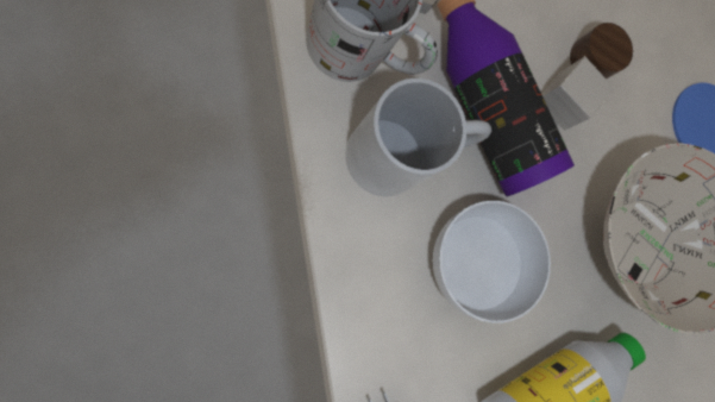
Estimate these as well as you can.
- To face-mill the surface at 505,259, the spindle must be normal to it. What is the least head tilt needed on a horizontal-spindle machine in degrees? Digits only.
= 90
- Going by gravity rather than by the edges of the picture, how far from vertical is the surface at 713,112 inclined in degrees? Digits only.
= 90
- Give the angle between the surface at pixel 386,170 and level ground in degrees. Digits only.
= 90
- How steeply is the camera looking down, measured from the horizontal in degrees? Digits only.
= 74
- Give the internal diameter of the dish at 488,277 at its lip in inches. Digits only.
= 3.7
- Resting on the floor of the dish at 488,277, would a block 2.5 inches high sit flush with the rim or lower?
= no
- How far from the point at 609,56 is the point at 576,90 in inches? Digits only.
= 2.4
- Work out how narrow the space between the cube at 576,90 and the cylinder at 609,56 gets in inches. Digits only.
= 0.5
